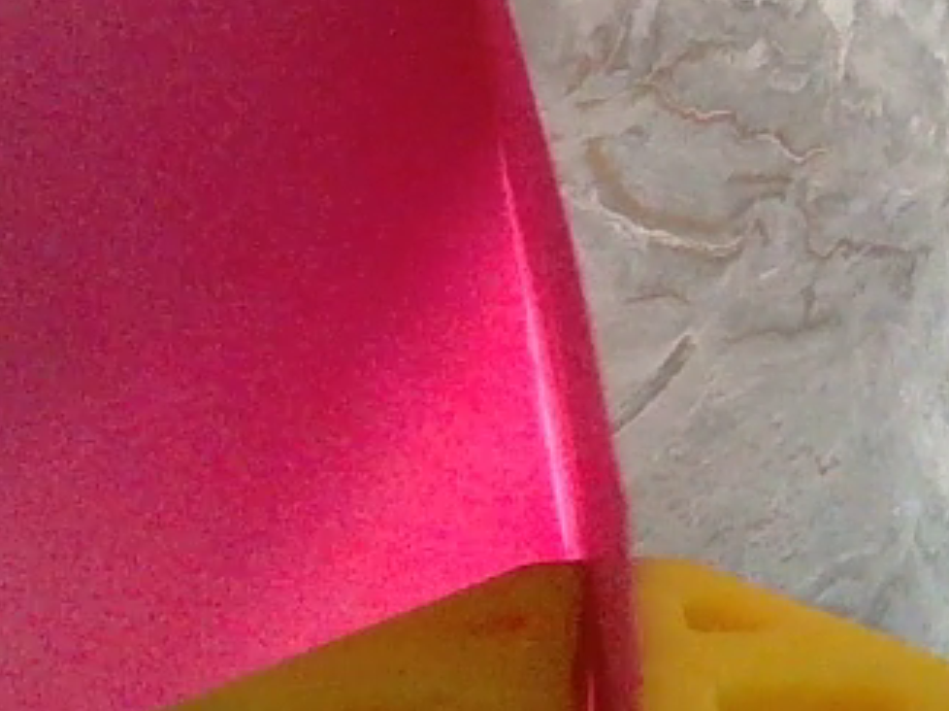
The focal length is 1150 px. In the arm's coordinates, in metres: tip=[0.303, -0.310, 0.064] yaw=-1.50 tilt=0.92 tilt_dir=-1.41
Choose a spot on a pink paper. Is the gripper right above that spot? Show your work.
Pink paper: pixel (117, 345)
Spot straight below the gripper: (270, 438)
Error right in the picture ≈ -0.014 m
Error up in the picture ≈ 0.016 m
Picture right, in the arm's axes = (cos(yaw), sin(yaw)) = (cos(-1.50), sin(-1.50)) = (0.071, -0.997)
Picture up, in the arm's axes = (-sin(yaw), cos(yaw)) = (0.997, 0.071)
Move = error right * picture right + error up * picture up = -0.014 * (0.071, -0.997) + 0.016 * (0.997, 0.071) = (0.015, 0.015) m
Goal = tip + move = (0.303, -0.310) + (0.015, 0.015) = (0.318, -0.295) m
Length of the move = sqrt(0.015^2 + 0.015^2) = 0.021 m
Lined up (within 0.02 m)? 0.021 >= 0.02, so no
